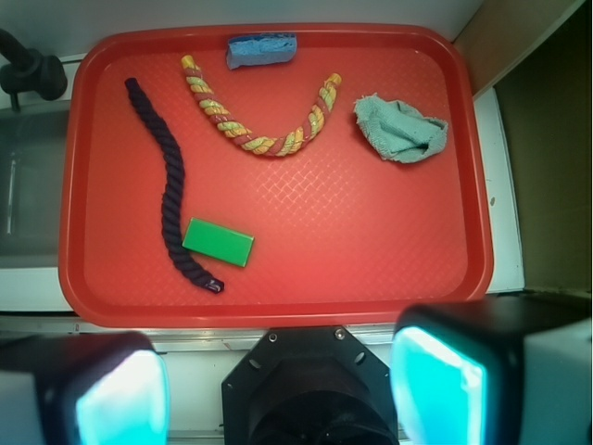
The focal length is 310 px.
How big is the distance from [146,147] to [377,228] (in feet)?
0.785

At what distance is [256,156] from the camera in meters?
0.297

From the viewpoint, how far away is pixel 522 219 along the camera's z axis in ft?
0.951

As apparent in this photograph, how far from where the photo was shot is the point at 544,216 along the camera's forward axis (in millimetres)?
265

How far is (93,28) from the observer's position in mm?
292

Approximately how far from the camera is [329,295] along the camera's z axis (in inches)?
11.12

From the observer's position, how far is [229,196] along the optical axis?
11.56 inches

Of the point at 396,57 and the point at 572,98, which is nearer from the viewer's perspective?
the point at 572,98

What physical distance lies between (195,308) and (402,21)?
346 mm

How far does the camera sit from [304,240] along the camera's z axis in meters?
0.288

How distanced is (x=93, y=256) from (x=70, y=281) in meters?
0.030

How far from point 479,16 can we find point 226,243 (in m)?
0.322

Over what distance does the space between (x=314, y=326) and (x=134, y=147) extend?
0.802ft

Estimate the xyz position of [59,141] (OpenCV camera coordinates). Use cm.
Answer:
(-23.4, -9.1, 30.7)

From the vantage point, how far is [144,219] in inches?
11.54

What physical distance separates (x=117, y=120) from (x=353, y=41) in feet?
0.834

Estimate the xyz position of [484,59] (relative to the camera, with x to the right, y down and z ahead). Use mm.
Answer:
(193, -159, 272)

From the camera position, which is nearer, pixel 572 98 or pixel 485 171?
pixel 572 98

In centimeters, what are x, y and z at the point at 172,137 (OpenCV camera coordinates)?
(-10.5, -8.6, 29.2)

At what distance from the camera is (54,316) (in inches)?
11.30

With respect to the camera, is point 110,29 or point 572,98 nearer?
point 572,98
